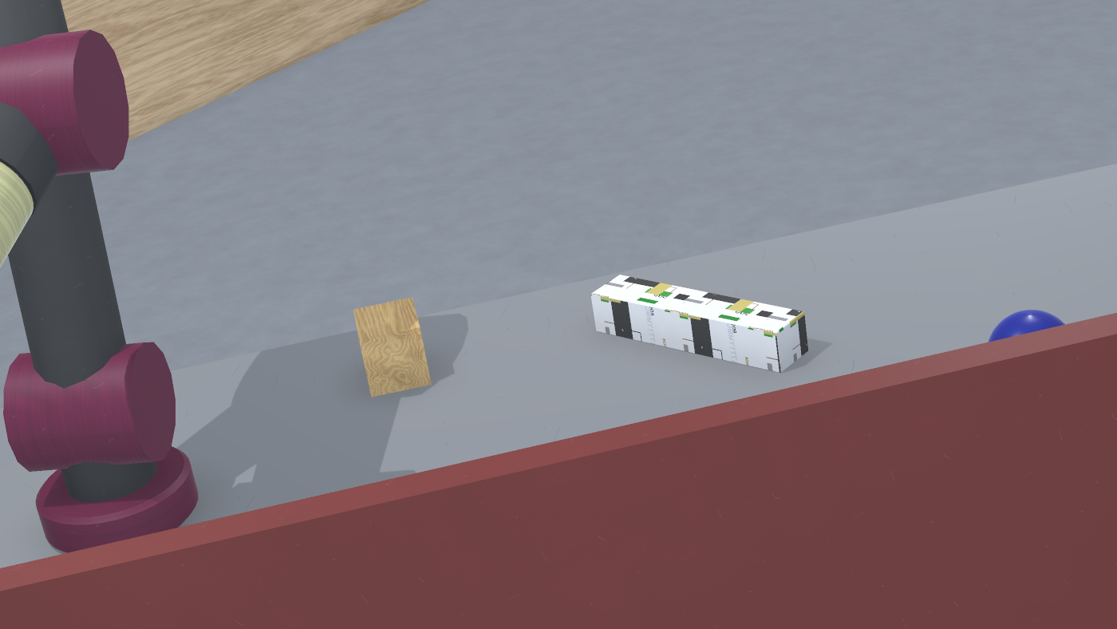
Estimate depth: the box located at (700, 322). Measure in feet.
5.1 feet
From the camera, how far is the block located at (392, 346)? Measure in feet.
5.2 feet
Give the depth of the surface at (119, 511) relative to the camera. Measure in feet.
4.7 feet
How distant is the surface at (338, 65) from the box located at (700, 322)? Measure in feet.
11.5 feet
